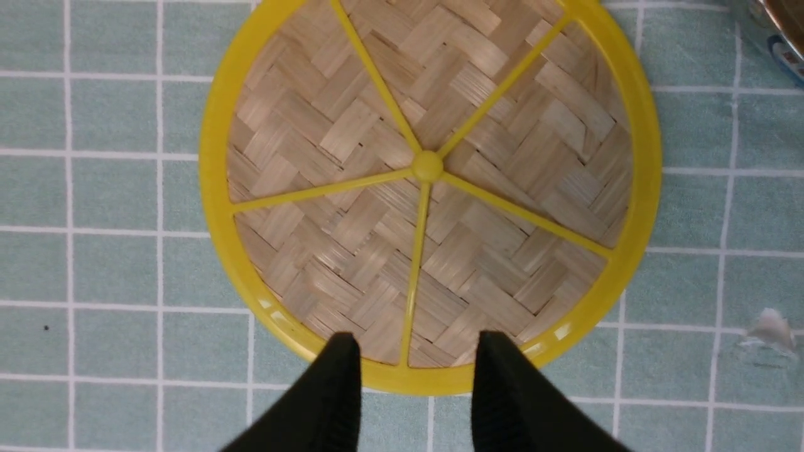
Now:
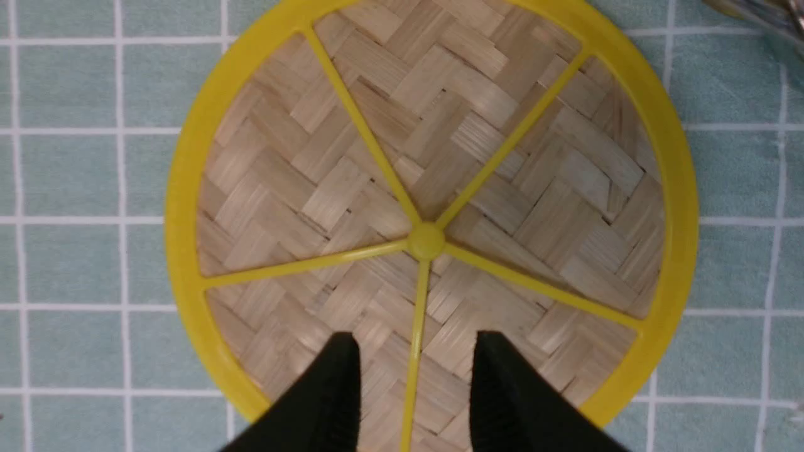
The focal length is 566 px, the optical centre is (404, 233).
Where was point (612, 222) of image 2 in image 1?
[586, 163]
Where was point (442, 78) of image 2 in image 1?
[443, 33]
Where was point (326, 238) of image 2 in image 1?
[341, 168]
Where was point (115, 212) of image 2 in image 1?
[154, 149]
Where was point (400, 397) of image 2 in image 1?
[400, 309]
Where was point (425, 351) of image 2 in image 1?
[424, 267]
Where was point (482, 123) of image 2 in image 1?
[477, 73]
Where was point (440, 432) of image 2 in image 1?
[434, 340]
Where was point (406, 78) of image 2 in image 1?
[413, 33]
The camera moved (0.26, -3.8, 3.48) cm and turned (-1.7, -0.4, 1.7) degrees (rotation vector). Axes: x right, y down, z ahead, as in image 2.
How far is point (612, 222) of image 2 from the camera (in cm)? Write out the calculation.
In image 1: (586, 163)
Lens distortion: small
Without the rotation = (586, 163) rotated by (1.7, 0.4, -1.7) degrees = (589, 140)
Shift in y = 140 − 222 = -82 px
Pixels from centre = 140 − 233 = -93 px
Depth = (focal length × move down − pixels from centre × move ahead) / shift = (566 × (-3.8) − (-93) × 3.48) / (-82) = (-2150.8 − (-323.64)) / (-82) = -1827.16 / (-82) = 22.3 cm
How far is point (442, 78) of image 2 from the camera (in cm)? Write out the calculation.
In image 1: (443, 33)
Lens distortion: small
Without the rotation = (443, 33) rotated by (1.7, 0.4, -1.7) degrees = (441, 13)
Shift in y = 13 − 78 = -65 px
Pixels from centre = 13 − 233 = -220 px
Depth = (focal length × move down − pixels from centre × move ahead) / shift = (566 × (-3.8) − (-220) × 3.48) / (-65) = (-2150.8 − (-765.6)) / (-65) = -1385.2 / (-65) = 21.3 cm
